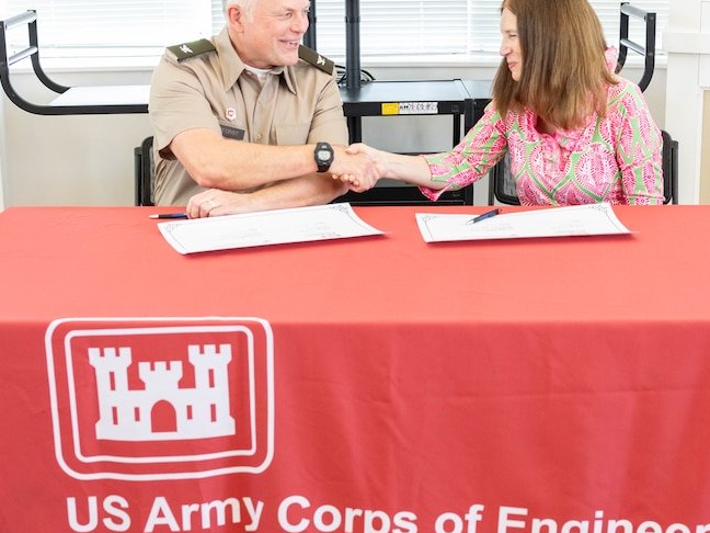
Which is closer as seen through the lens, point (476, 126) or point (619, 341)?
point (619, 341)

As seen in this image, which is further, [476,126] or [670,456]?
[476,126]

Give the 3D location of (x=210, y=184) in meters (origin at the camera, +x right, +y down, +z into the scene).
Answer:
(-0.30, -0.17, 2.29)

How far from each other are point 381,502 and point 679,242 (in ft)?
2.19

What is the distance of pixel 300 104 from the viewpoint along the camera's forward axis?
2491 millimetres

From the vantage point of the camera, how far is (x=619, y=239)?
1.81m

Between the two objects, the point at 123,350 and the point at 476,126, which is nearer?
the point at 123,350

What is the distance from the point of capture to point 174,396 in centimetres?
149

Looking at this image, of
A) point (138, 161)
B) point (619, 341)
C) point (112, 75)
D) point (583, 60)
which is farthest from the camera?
point (112, 75)

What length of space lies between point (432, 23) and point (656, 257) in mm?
2180

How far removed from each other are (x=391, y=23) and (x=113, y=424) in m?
2.48

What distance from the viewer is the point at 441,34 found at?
3.73 metres

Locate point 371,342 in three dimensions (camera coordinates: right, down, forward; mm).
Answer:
(23, 101, 1459)

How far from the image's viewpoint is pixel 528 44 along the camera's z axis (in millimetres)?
2198

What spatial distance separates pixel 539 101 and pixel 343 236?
0.62 m

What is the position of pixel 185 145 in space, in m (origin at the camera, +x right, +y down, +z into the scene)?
(-0.35, -0.25, 2.30)

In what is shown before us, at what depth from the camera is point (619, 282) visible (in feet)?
5.20

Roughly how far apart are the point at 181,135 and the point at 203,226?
1.48 ft

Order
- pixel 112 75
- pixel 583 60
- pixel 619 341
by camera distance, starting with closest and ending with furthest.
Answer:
1. pixel 619 341
2. pixel 583 60
3. pixel 112 75

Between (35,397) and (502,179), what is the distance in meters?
1.68

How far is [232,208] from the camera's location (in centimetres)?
208

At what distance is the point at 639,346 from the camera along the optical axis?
4.72 ft

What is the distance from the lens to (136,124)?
3.61 m
